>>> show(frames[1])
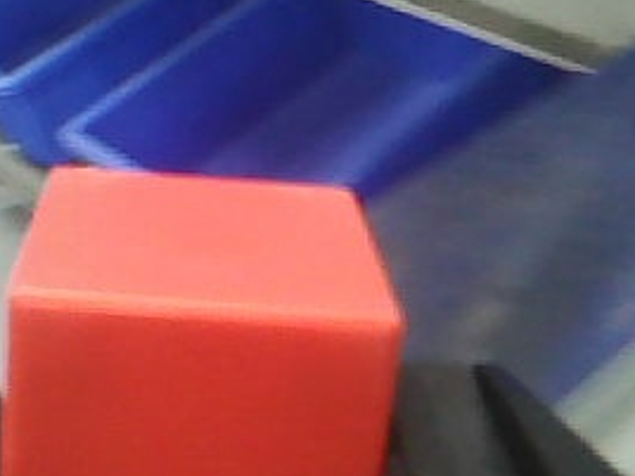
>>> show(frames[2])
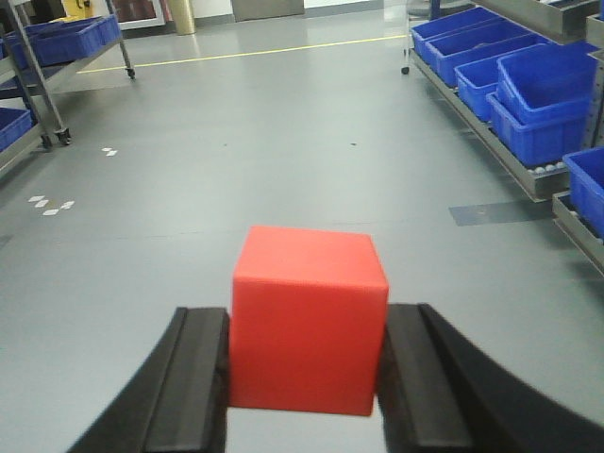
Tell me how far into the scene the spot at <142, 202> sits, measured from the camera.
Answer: 85.7 in
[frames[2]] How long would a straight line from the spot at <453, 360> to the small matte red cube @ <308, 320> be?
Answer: 1.2 in
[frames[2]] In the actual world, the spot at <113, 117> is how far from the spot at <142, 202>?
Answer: 51.5 in
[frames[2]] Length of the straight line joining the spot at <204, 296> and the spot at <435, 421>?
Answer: 61.4 in
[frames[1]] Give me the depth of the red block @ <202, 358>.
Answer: 4.1 in
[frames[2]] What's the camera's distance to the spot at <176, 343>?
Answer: 4.0 in
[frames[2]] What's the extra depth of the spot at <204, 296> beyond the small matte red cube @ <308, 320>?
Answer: 58.3 in
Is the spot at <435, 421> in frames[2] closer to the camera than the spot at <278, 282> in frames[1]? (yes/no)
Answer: yes
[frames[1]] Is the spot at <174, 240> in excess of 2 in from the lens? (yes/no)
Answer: yes
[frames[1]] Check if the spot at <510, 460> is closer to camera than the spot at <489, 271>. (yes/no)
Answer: yes
